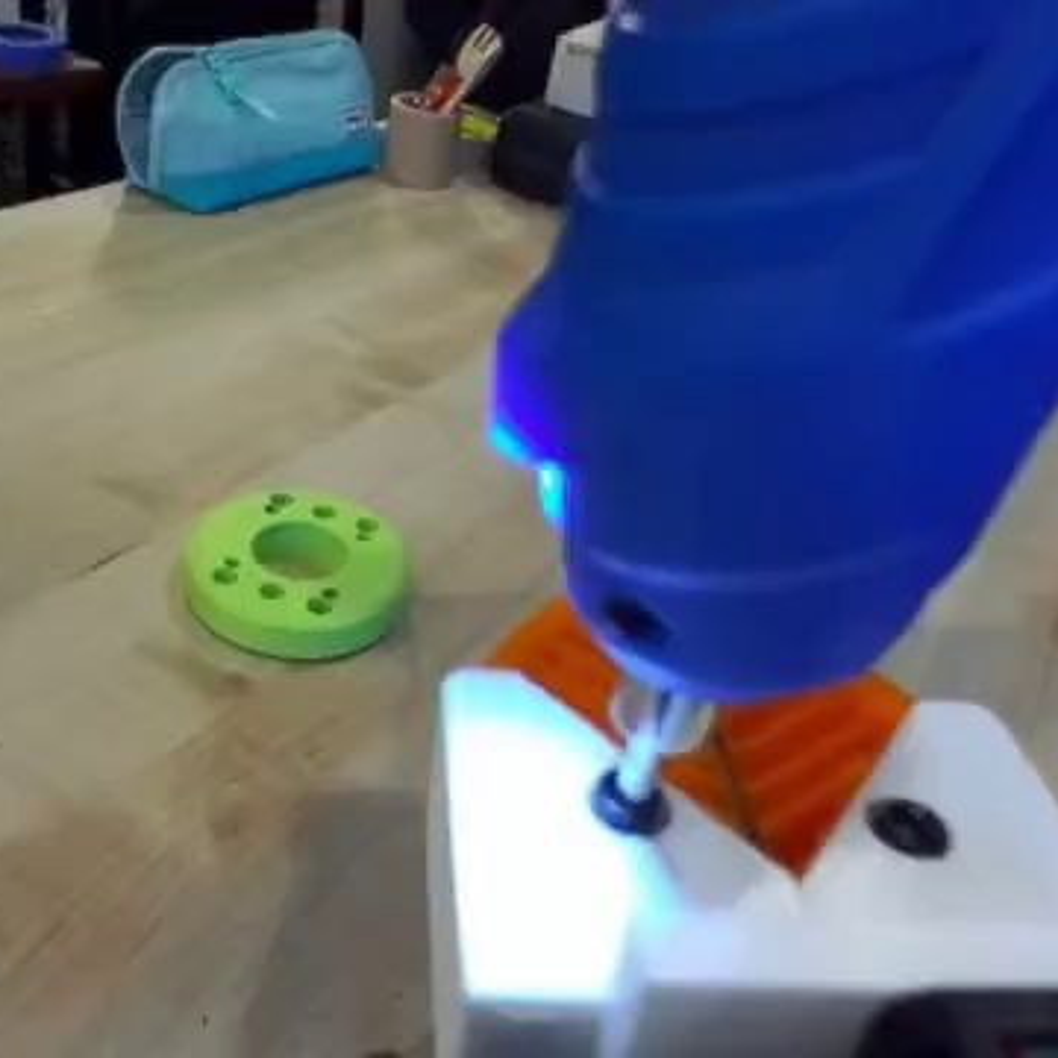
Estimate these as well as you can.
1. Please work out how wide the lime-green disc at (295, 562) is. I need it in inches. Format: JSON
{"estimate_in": 3.4}
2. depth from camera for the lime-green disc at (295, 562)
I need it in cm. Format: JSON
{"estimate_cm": 44.5}
